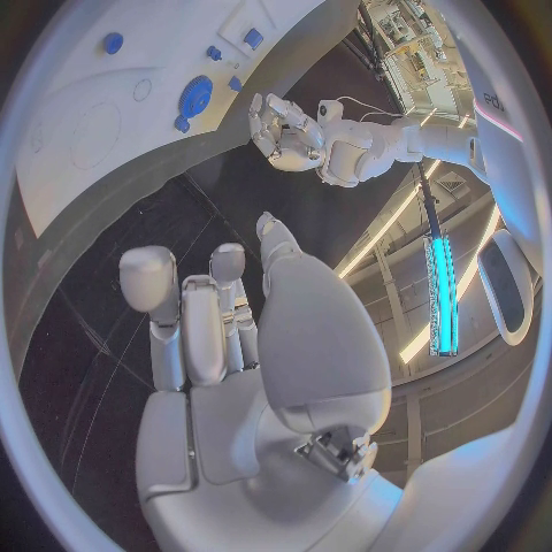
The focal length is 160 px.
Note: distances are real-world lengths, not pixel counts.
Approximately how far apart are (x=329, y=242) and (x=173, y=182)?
1.199 metres

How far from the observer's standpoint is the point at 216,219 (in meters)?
0.861

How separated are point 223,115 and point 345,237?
50.08 inches

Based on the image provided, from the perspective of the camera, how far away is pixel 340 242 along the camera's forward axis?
51.21 inches

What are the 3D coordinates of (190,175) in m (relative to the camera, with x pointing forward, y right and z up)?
(0.710, -0.434, 0.434)

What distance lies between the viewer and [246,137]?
59.2 cm

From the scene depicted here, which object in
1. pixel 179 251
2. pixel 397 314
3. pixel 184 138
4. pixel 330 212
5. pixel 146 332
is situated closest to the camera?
pixel 184 138

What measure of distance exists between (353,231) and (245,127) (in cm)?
116.8

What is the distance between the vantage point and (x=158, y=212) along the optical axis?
0.624 meters

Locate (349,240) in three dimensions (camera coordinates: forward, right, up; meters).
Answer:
(1.310, 0.722, 0.253)

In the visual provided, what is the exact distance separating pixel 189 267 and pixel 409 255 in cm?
314.4

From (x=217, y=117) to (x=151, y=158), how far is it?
17.9cm

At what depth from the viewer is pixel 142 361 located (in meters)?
0.532

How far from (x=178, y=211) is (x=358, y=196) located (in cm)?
130.2

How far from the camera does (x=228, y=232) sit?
0.902 m

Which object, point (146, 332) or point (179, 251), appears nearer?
point (146, 332)

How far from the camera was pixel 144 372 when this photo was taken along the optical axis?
0.530m

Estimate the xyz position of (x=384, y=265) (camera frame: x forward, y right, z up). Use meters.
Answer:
(2.131, 1.862, 0.134)

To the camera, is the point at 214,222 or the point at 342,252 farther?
the point at 342,252

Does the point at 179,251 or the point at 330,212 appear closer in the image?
the point at 179,251

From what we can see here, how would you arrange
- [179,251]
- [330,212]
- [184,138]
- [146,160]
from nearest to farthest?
1. [146,160]
2. [184,138]
3. [179,251]
4. [330,212]

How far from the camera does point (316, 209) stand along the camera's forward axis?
3.631 ft

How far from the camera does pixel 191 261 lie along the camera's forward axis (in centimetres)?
77.4
